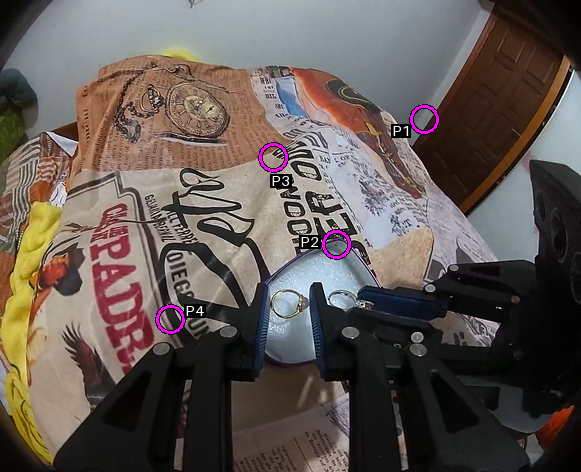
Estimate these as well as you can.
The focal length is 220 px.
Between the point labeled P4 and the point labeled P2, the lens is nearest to the point labeled P4.
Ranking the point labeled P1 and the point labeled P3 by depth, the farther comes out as the point labeled P1.
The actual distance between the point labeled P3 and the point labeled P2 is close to 187 mm.
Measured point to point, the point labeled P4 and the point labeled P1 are 2321 mm apart.
